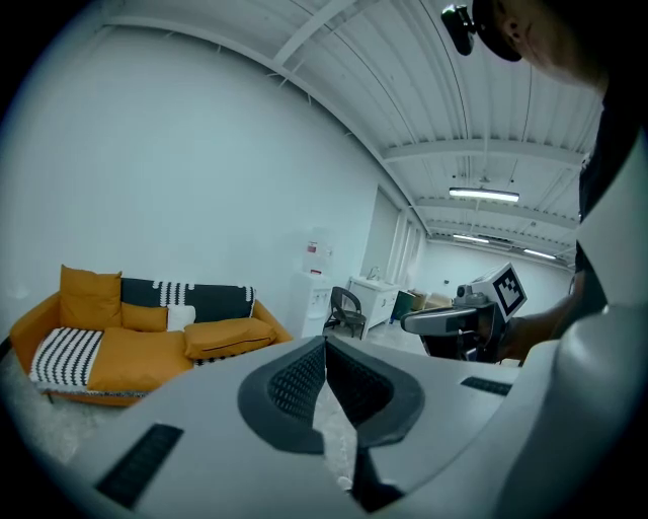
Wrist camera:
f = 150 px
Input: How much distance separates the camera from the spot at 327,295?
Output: The range from the camera to the spot at 327,295 is 153.2 centimeters.
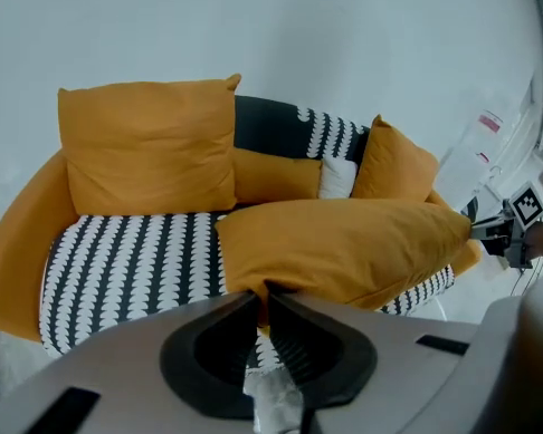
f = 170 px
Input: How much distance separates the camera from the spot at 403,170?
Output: The range from the camera to the spot at 403,170 is 56.1 centimeters.
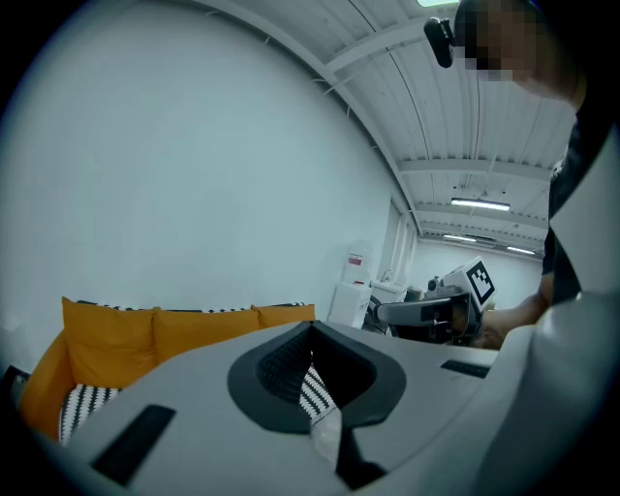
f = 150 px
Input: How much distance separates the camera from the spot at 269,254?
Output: The range from the camera to the spot at 269,254 is 96.8 centimeters.
